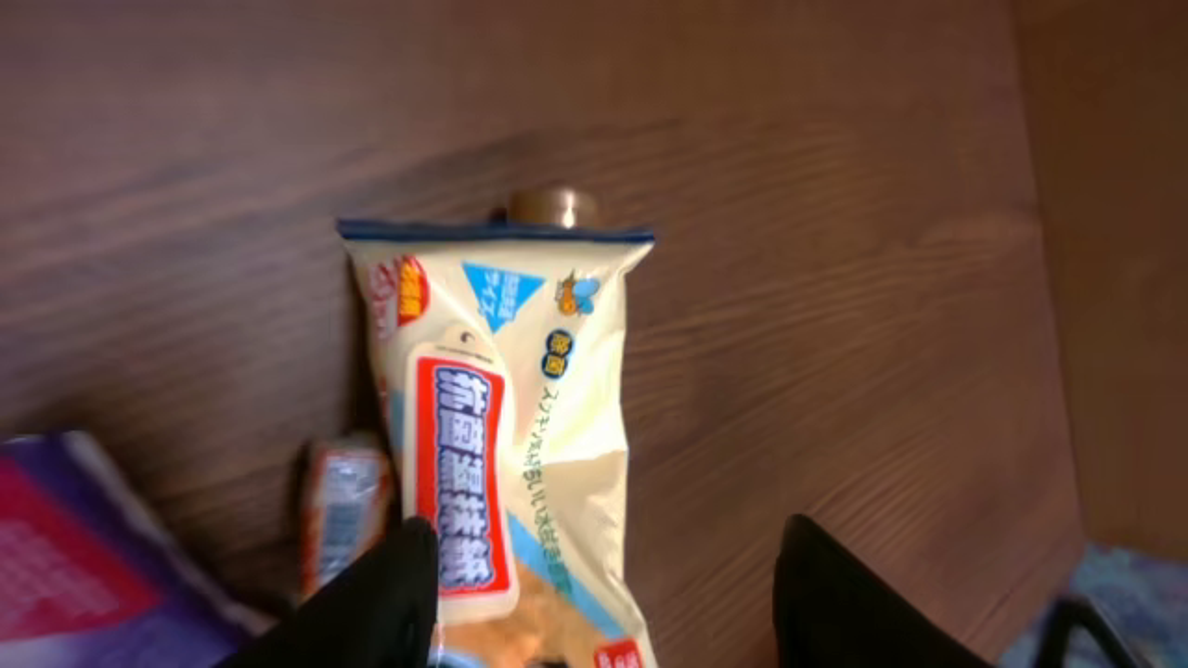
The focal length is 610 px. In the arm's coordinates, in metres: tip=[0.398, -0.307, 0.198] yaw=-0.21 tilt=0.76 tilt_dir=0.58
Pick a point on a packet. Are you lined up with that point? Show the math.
Packet: at (496, 297)
Spot straight below the gripper: (358, 440)
Error right in the image ≈ 0.044 m
Error up in the image ≈ 0.055 m
Image right, in the arm's axes = (cos(yaw), sin(yaw)) = (cos(-0.21), sin(-0.21)) = (0.978, -0.208)
Image up, in the arm's axes = (-sin(yaw), cos(yaw)) = (0.208, 0.978)
Move = error right · image right + error up · image up = 0.044 · (0.978, -0.208) + 0.055 · (0.208, 0.978) = (0.054, 0.045) m
New position = tip + move = (0.398, -0.307) + (0.054, 0.045) = (0.452, -0.262) m
Distance to move = √(0.054² + 0.045²) = 0.070 m
Lined up (within 0.02 m)? 0.070 ≥ 0.02, so no
